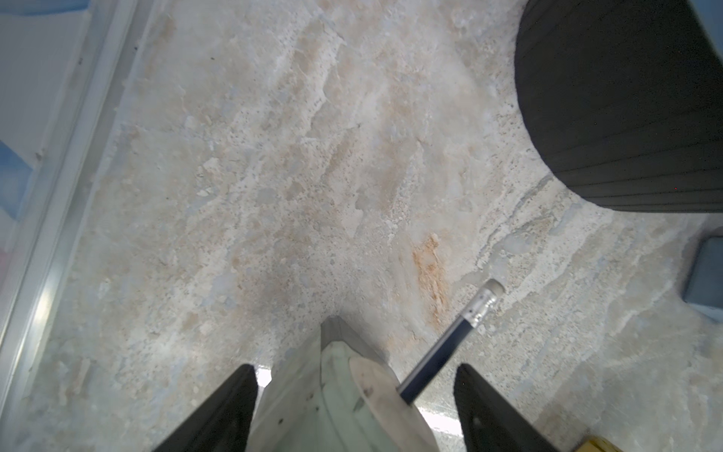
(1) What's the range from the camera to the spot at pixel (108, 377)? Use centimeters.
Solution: 14.1 cm
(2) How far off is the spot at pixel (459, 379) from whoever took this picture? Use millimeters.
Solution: 90 mm
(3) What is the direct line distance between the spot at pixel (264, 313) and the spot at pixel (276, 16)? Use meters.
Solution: 0.169 m
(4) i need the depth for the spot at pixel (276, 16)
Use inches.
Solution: 6.0 in
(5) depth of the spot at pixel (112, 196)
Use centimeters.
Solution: 14.2 cm
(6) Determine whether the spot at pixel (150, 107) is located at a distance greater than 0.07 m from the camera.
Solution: yes
